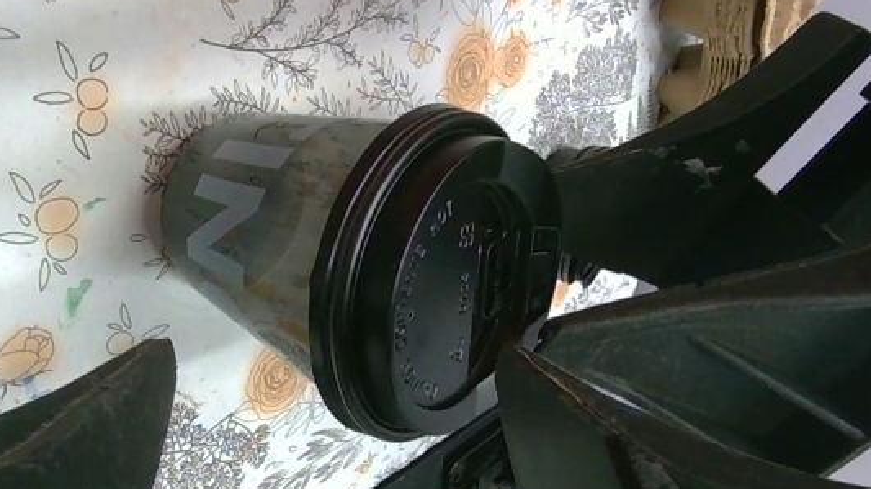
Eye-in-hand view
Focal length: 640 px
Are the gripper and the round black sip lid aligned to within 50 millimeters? Yes.
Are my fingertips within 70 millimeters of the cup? Yes.
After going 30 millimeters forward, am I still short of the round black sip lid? No.
